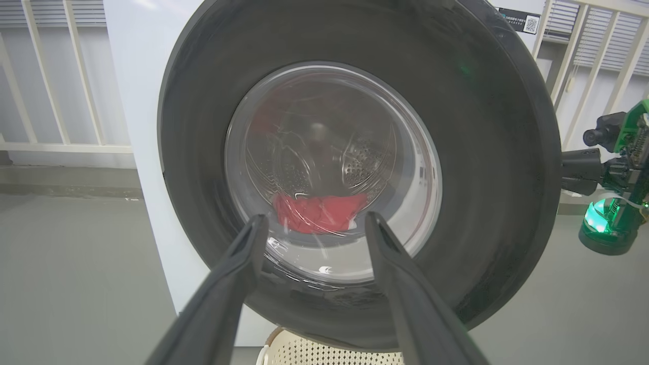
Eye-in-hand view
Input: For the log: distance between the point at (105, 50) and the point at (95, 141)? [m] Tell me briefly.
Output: The straight-line distance between the point at (105, 50) and the point at (95, 141) is 0.473 metres.
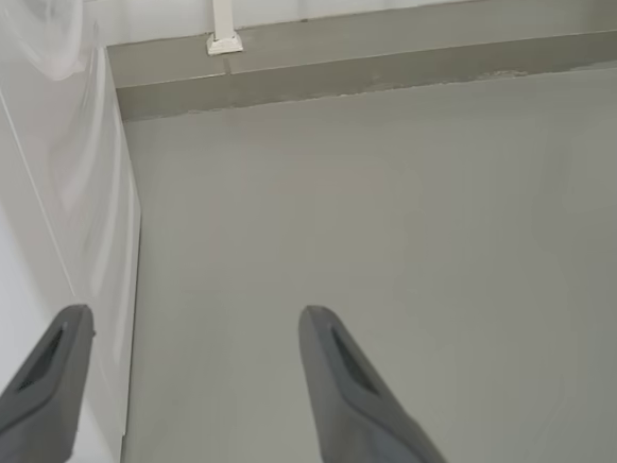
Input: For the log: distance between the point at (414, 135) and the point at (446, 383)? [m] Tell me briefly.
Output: The straight-line distance between the point at (414, 135) and the point at (446, 383) is 0.540 metres.
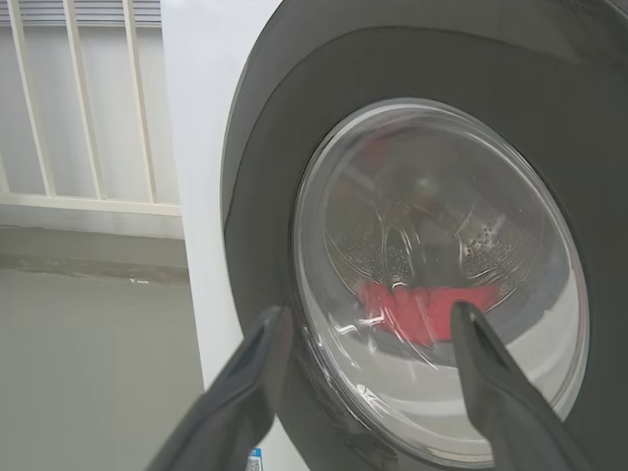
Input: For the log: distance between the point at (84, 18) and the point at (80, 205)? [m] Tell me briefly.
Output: The straight-line distance between the point at (84, 18) and the point at (80, 205) is 0.612 metres.
